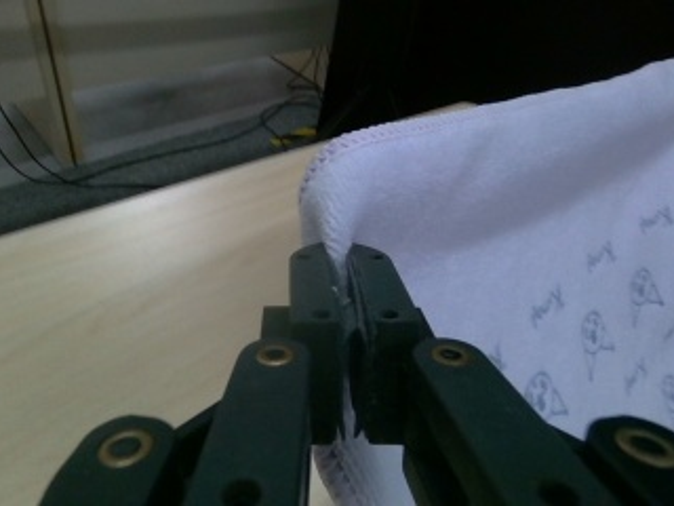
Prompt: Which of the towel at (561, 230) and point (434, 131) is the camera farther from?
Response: The towel at (561, 230) lies farther out.

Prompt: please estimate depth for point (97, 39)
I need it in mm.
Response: Roughly 1218mm from the viewpoint.

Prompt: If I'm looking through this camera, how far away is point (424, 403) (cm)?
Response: About 6.8cm.

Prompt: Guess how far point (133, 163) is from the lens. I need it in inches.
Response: I'd say 58.2in.

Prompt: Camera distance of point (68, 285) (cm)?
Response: Maybe 30.5cm.

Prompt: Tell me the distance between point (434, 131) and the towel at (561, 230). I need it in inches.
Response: About 3.3in apart.

